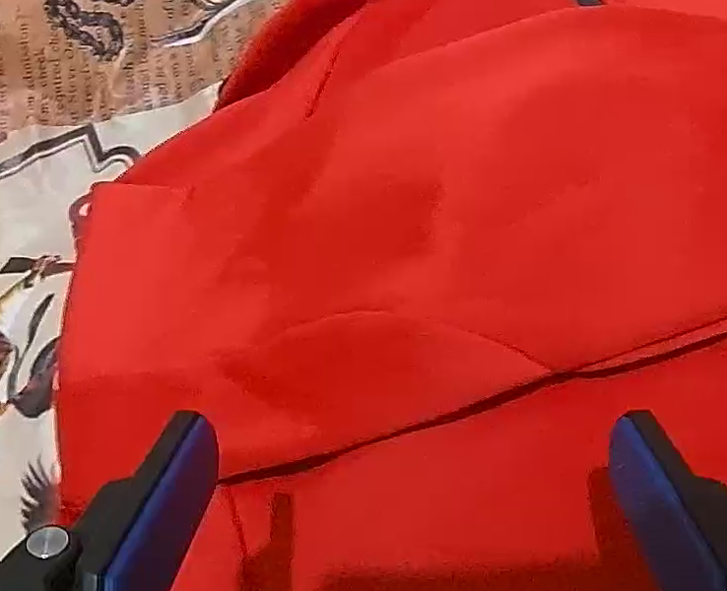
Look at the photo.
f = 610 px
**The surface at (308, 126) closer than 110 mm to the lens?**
no

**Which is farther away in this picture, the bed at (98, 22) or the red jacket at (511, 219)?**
the bed

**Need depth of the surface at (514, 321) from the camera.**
~165 mm

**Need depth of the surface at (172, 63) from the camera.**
~377 mm

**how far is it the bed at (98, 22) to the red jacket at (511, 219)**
~332 mm

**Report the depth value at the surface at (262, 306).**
~218 mm

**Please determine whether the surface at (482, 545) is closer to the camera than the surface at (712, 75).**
yes

